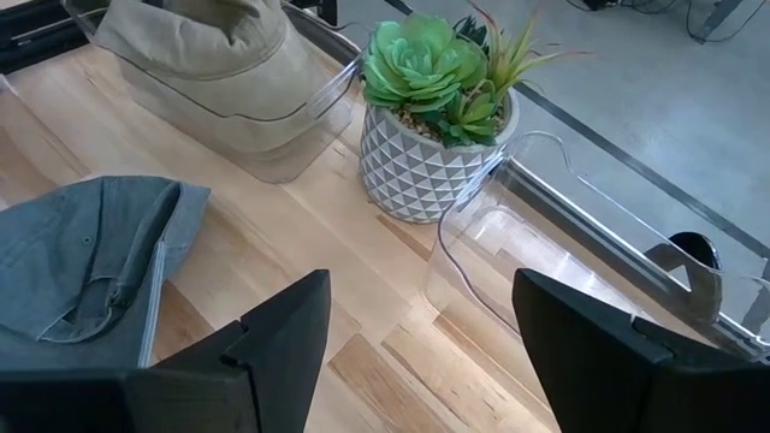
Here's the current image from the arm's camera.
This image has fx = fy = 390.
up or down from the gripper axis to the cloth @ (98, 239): down
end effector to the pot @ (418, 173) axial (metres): 0.230
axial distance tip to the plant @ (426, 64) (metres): 0.222
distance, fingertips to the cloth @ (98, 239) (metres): 0.352
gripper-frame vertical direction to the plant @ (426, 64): up
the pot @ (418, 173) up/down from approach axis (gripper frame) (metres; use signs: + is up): -0.027
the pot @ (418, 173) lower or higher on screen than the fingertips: higher
